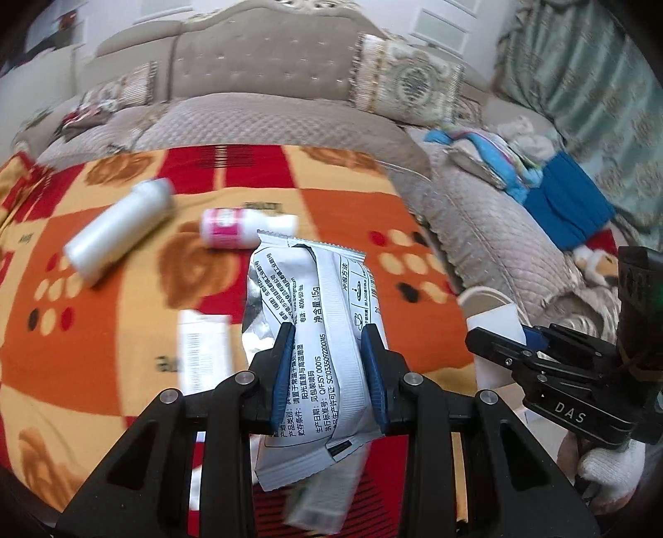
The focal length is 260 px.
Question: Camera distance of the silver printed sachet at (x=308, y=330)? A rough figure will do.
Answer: 10 centimetres

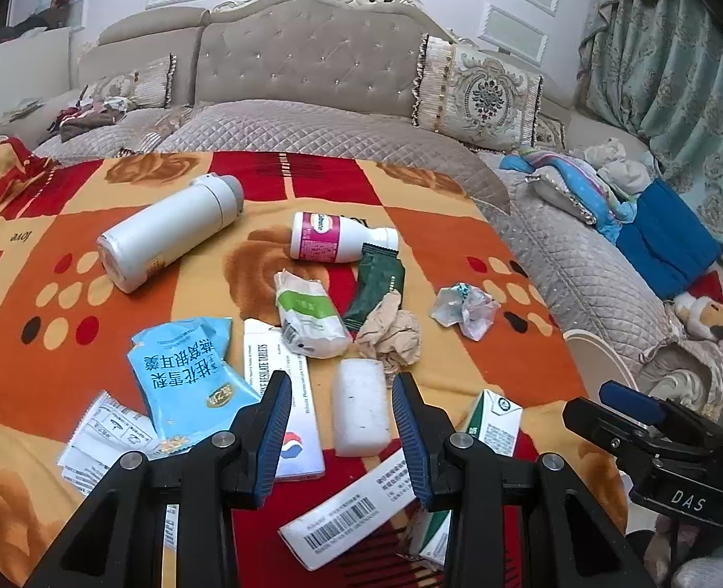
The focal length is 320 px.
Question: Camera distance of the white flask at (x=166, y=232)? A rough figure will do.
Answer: 25 centimetres

